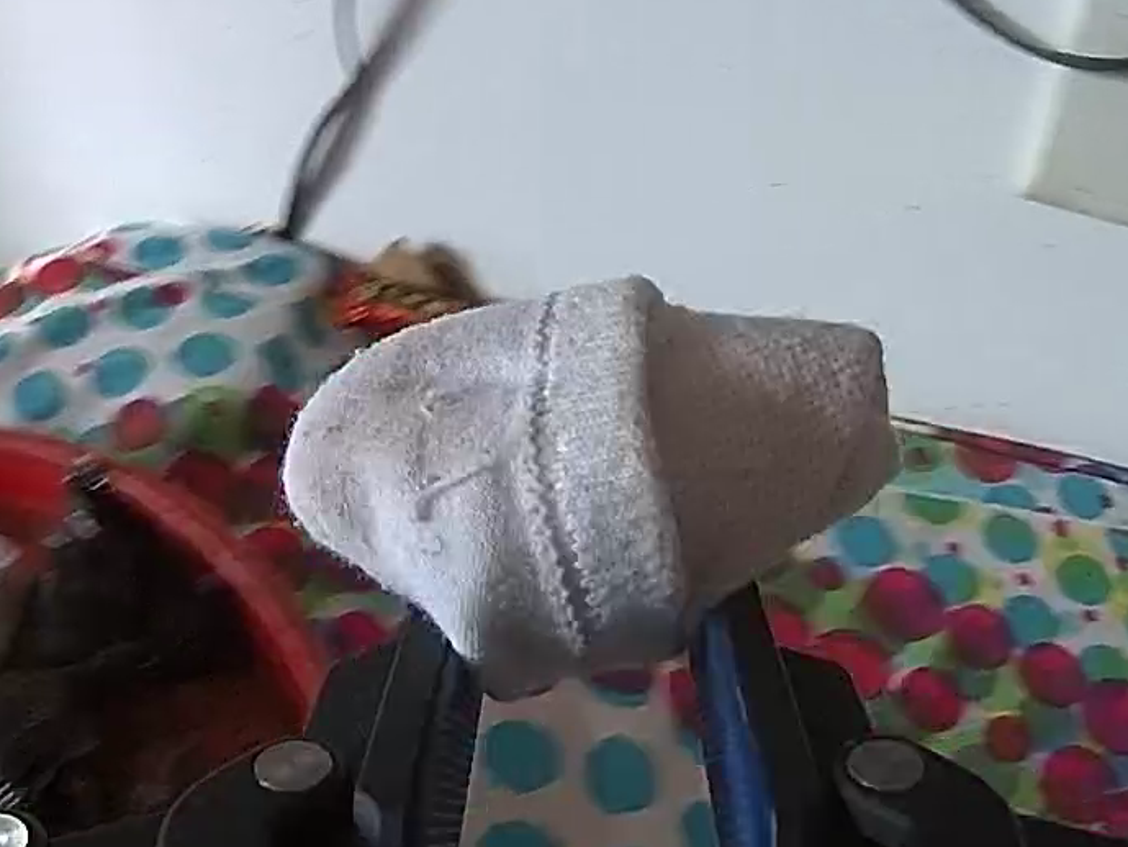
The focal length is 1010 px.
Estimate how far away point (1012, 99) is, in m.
0.32
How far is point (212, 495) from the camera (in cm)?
35.5
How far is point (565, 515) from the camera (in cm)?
9.9
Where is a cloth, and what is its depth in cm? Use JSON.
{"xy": [577, 466], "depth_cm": 10.0}
